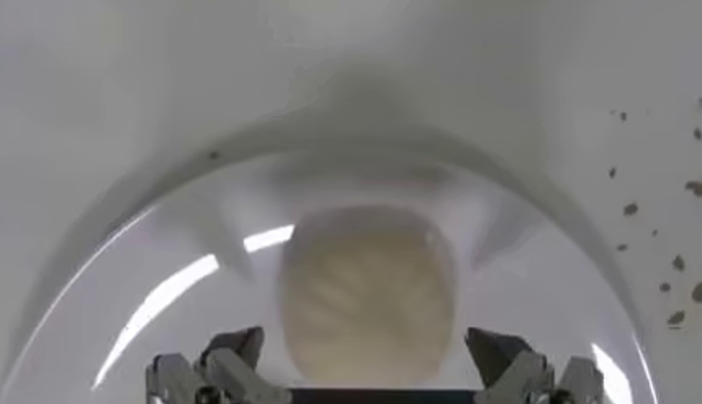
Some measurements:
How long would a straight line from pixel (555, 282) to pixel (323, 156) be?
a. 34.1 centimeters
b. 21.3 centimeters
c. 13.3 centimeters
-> c. 13.3 centimeters
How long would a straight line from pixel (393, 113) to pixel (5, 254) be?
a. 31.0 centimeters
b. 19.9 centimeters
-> b. 19.9 centimeters
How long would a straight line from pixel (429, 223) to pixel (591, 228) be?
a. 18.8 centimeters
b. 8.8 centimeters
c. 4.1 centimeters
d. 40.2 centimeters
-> b. 8.8 centimeters
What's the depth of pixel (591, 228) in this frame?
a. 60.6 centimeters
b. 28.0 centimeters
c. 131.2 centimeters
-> b. 28.0 centimeters
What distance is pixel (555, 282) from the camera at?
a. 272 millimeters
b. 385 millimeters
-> a. 272 millimeters
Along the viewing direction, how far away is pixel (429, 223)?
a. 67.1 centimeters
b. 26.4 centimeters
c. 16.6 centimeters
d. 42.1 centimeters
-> b. 26.4 centimeters
